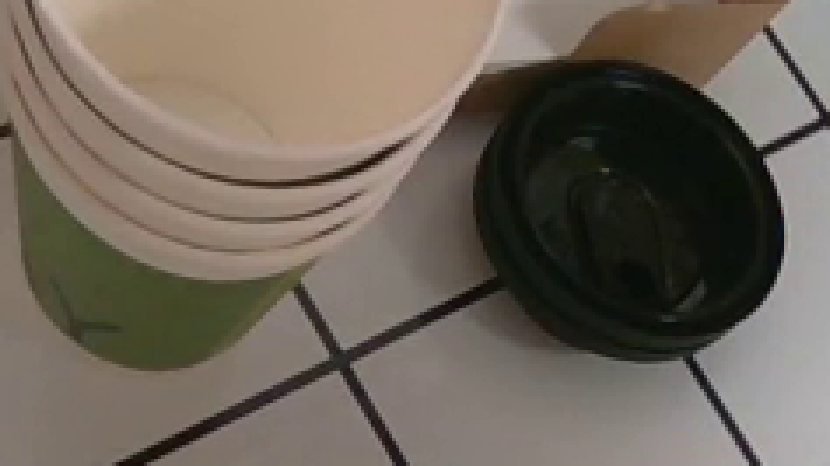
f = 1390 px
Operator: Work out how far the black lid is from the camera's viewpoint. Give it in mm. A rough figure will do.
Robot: 410 millimeters
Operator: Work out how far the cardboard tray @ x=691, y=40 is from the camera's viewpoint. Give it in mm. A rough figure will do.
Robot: 411 millimeters
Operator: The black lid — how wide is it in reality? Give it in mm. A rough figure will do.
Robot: 90 millimeters
